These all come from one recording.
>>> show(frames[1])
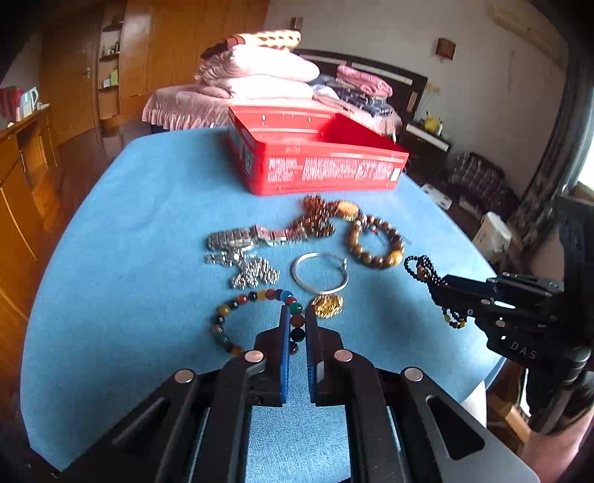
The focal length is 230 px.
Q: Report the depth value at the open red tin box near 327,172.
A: 273 millimetres.
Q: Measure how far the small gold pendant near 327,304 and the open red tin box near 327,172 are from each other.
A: 174 millimetres.
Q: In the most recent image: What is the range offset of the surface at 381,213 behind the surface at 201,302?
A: 128 millimetres.
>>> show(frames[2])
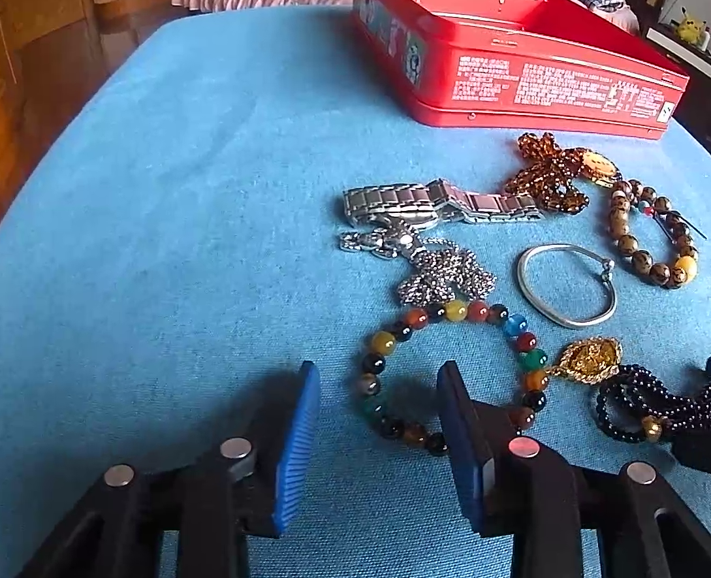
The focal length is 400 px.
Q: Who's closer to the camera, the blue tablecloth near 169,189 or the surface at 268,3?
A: The blue tablecloth near 169,189.
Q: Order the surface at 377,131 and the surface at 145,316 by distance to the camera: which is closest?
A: The surface at 145,316.
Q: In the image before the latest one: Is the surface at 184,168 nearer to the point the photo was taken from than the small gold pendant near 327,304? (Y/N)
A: N.
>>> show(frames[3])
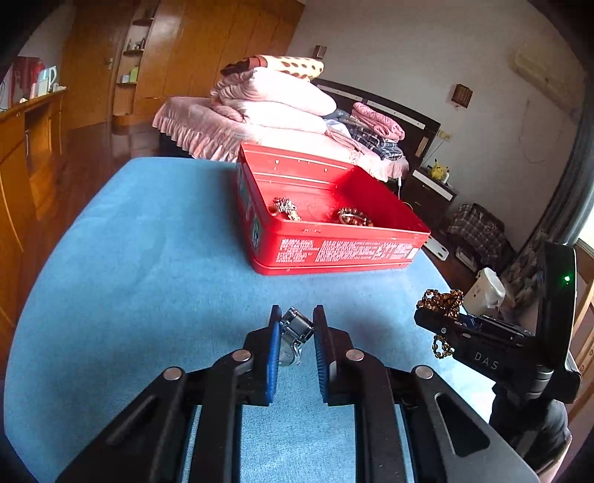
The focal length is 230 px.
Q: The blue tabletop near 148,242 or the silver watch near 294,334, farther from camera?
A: The blue tabletop.
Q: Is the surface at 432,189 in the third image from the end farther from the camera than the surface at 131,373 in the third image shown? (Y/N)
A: Y.
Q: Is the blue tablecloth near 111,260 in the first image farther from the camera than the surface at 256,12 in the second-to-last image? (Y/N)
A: N.
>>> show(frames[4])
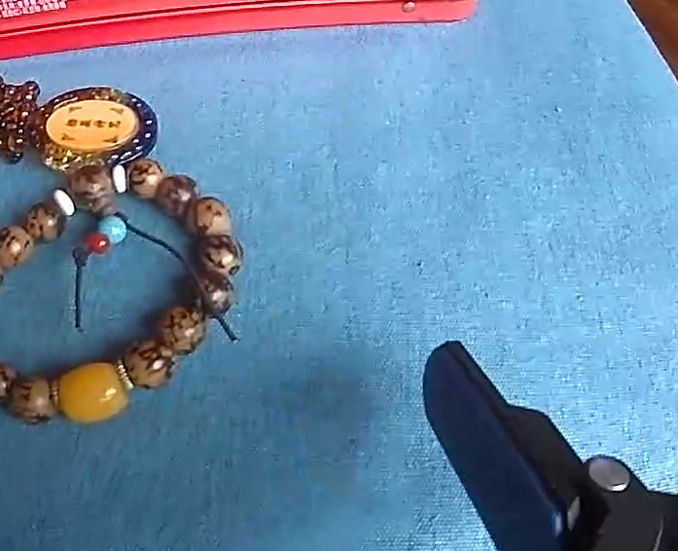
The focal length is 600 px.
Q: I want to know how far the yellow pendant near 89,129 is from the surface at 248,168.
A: 50 millimetres.
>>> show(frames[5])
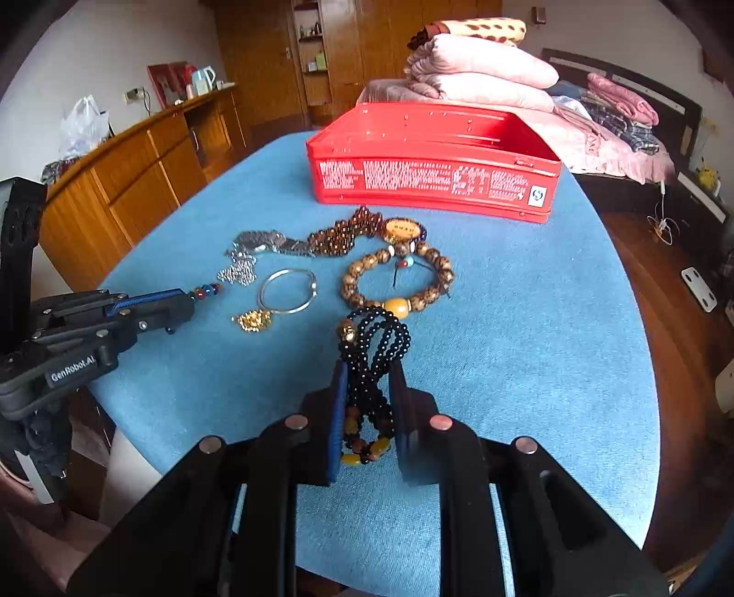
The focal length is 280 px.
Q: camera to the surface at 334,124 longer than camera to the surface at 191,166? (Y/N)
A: N.
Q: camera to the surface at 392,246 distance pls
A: 210 millimetres.
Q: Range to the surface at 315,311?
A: 189 millimetres.
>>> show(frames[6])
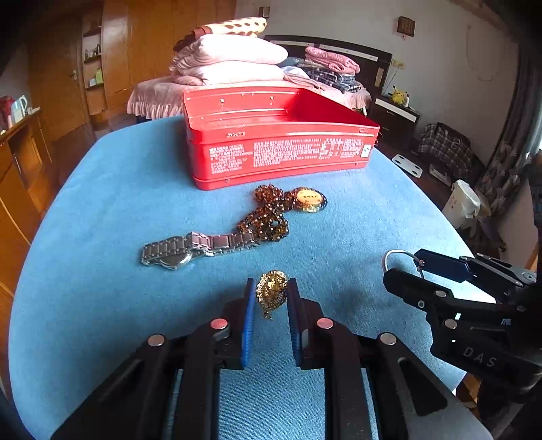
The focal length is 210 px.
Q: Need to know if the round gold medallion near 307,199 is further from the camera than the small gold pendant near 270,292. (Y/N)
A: Y.
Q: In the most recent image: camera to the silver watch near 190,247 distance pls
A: 150 millimetres.
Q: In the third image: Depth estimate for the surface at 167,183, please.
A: 307 millimetres.
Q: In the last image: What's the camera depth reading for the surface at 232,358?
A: 61 millimetres.
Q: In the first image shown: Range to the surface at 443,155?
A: 1656 millimetres.
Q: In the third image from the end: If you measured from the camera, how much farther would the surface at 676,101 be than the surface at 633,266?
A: 41 millimetres.
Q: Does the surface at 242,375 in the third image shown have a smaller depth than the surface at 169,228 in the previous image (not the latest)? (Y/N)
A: Y.
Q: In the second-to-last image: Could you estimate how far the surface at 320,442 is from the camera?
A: 73 millimetres.
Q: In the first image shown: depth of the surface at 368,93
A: 1400 millimetres.
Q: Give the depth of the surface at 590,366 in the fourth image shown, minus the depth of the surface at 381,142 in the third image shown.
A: -1418 millimetres.
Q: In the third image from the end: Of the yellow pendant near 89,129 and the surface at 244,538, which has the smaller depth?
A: The surface at 244,538.
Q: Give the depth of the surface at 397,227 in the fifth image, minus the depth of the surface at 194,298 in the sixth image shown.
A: 95 millimetres.
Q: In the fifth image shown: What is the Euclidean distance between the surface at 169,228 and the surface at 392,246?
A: 317 millimetres.
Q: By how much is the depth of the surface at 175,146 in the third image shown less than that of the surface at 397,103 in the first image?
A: 402 millimetres.
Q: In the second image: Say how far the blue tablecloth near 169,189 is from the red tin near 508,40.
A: 198 millimetres.
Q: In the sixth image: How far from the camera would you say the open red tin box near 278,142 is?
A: 199 millimetres.
